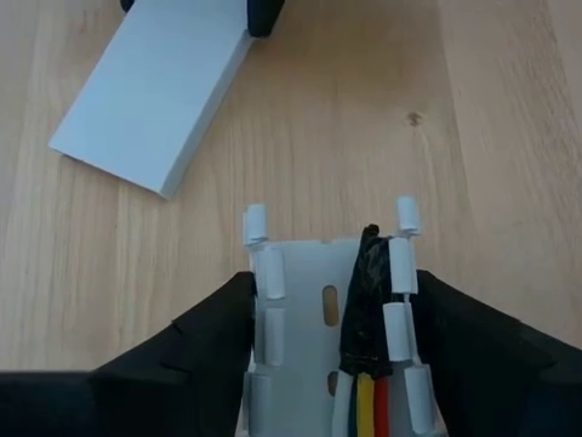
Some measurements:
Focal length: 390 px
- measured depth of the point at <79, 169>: 0.145 m.
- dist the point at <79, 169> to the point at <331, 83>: 0.098 m.
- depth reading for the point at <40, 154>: 0.148 m.
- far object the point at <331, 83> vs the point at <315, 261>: The point at <331, 83>.
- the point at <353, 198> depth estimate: 0.133 m.
